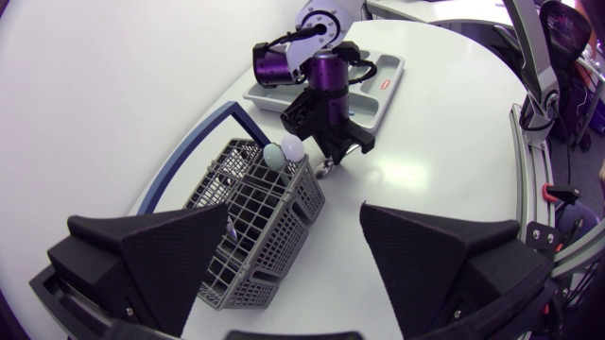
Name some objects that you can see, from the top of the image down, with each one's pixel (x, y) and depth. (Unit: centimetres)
- gray cutlery tray: [369, 100], 42.0 cm
- gray plastic cutlery basket: [271, 212], 25.0 cm

